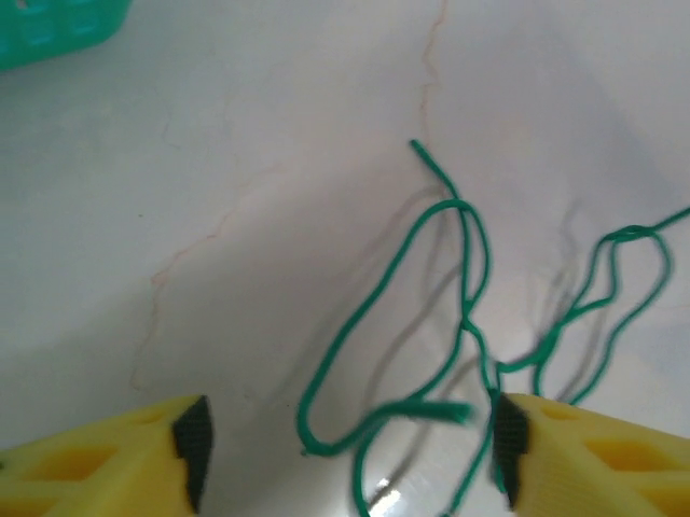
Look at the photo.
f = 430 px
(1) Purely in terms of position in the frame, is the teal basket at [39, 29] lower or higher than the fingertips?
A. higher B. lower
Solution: A.
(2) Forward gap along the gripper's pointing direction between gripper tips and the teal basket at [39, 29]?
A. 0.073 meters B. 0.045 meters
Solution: B.
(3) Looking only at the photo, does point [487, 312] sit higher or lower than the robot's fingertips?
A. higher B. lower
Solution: A.
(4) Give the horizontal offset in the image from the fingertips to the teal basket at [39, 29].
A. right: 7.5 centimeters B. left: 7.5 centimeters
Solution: B.
